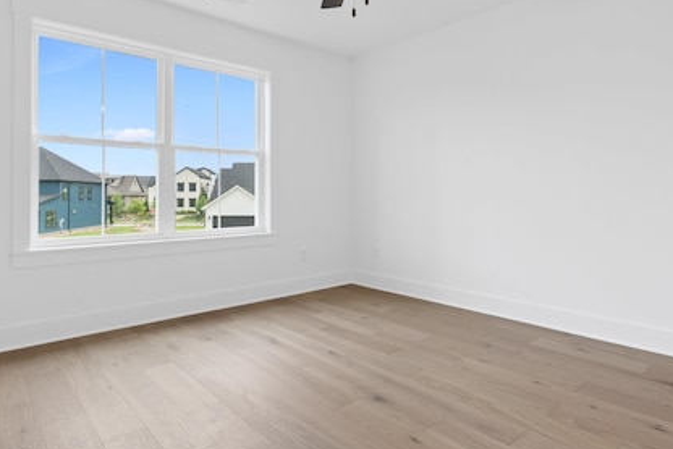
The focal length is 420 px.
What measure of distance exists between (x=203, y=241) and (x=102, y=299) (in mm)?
914

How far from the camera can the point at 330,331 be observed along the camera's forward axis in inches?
130

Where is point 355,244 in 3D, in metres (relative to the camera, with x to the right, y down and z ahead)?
(0.22, 0.23, 5.08)

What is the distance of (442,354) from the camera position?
2871 mm

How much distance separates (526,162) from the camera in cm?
352

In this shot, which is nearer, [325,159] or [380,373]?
[380,373]

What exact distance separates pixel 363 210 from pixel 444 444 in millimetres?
3267

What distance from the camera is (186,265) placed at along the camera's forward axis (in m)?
3.72

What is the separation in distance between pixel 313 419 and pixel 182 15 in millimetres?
3375

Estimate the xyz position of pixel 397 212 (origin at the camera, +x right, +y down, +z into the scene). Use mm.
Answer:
(660, -147, 4572)

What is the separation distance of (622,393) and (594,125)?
1.88m

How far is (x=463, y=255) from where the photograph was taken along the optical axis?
400cm

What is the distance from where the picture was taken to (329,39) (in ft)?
14.1

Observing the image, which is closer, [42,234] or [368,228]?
[42,234]

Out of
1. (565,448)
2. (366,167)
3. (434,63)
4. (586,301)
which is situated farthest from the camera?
(366,167)

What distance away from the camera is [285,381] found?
2.46m

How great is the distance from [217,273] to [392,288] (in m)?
1.87

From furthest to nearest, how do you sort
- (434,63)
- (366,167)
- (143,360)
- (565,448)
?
1. (366,167)
2. (434,63)
3. (143,360)
4. (565,448)

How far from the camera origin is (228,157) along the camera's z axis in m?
4.09

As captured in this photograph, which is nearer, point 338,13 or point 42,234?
point 42,234

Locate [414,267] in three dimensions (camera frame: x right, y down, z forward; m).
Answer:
(0.82, 0.43, 4.42)

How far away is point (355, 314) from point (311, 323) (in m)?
0.47

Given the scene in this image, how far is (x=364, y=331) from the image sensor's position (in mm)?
3318
